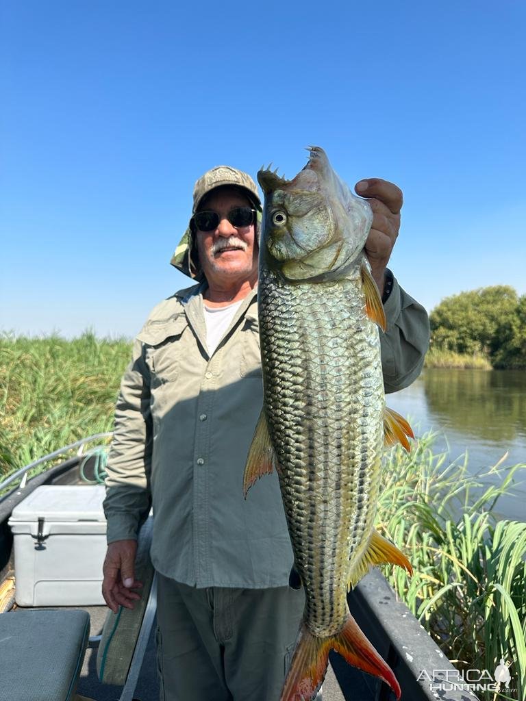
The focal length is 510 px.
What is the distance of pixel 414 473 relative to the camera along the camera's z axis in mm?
6629

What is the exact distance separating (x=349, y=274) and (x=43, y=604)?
3.70 meters

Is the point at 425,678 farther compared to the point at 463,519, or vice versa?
the point at 463,519

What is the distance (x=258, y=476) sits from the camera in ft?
5.29

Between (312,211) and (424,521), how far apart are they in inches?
122

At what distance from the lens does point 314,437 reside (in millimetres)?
1509

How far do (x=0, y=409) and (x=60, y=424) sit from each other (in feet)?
3.97

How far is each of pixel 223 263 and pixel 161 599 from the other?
165cm

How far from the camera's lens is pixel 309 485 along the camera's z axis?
5.11 feet

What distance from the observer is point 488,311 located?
61250 mm

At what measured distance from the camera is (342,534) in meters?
1.58

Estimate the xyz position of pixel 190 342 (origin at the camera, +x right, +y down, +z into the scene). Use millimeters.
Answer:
(-355, -39, 2486)

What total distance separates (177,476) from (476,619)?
2.18 metres

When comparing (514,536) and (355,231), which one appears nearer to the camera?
(355,231)

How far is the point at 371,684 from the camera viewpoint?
3080 millimetres

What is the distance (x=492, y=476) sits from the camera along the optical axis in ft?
34.0

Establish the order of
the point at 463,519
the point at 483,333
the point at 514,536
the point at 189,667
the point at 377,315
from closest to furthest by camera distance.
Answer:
the point at 377,315 < the point at 189,667 < the point at 514,536 < the point at 463,519 < the point at 483,333

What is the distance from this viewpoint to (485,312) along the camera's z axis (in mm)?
61375

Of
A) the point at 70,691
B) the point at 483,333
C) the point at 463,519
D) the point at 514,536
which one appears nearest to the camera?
the point at 70,691

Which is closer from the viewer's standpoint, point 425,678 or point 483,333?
point 425,678

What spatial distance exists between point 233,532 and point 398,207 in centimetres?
146

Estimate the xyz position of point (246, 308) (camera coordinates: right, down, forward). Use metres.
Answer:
(-0.08, -0.20, 2.38)

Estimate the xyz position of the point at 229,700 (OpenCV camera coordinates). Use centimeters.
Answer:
(-16, 166, 239)
